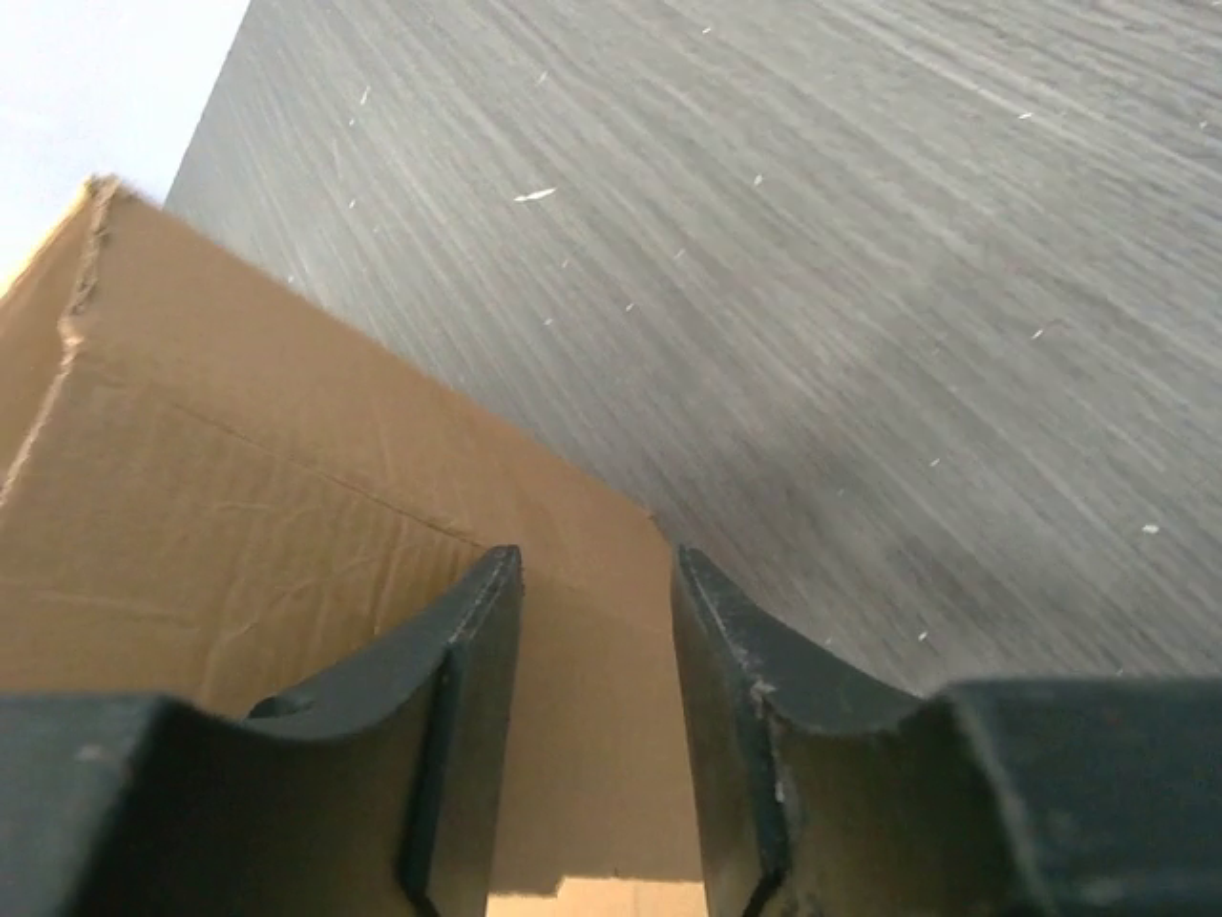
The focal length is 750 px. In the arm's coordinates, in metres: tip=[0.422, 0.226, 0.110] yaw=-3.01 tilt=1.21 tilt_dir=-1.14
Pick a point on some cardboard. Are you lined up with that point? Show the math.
Cardboard: at (239, 491)
Going straight down, the gripper lands at: (790, 585)
Offset right in the picture ~ -0.021 m
Offset up in the picture ~ 0.007 m
Picture right, in the arm's axes = (cos(yaw), sin(yaw)) = (cos(-3.01), sin(-3.01)) = (-0.991, -0.131)
Picture up, in the arm's axes = (-sin(yaw), cos(yaw)) = (0.131, -0.991)
Move = offset right * picture right + offset up * picture up = -0.021 * (-0.991, -0.131) + 0.007 * (0.131, -0.991) = (0.022, -0.004) m
New position = tip + move = (0.422, 0.226) + (0.022, -0.004) = (0.444, 0.222) m
Distance to move = sqrt(0.022**2 + (-0.004)**2) = 0.022 m
Lined up (within 0.02 m)? 0.022 >= 0.02, so no
